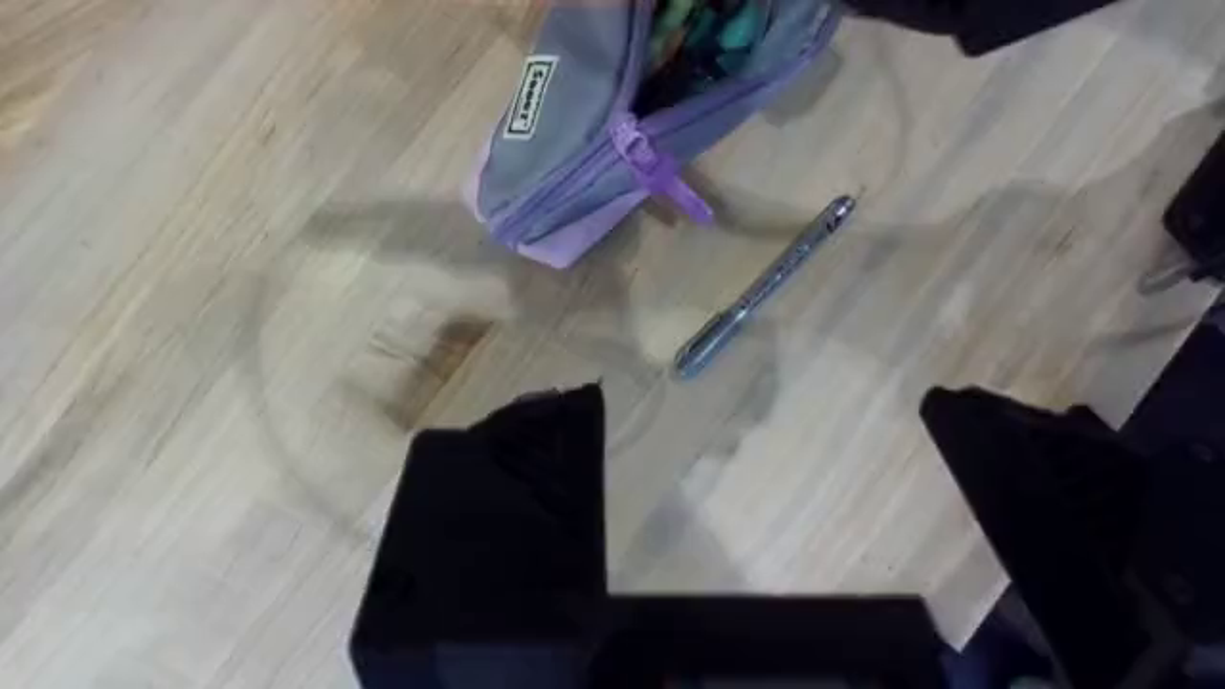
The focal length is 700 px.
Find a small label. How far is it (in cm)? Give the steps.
Position in the image: (538, 67)
Edge pixels: (515, 139), (542, 57)
Size in the image = sqrt((542 - 515)^2 + (139 - 57)^2) = 86 px
Physical size: about 4.2 cm
Distance = focal length * physical size / size in the image = 700 * 4.2 / 86 = 34.2 cm
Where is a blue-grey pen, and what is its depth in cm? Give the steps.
Position in the image: (720, 328)
Edge pixels: (676, 374), (852, 198)
Size in the image = sqrt((852 - 676)^2 + (374 - 198)^2) = 249 px
Physical size: about 14.3 cm
Distance = focal length * physical size / size in the image = 700 * 14.3 / 249 = 40.2 cm
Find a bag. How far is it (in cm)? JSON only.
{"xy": [580, 155], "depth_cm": 29.0}
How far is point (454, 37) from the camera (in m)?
0.36
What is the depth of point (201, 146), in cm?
34.6
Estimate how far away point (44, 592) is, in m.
0.35
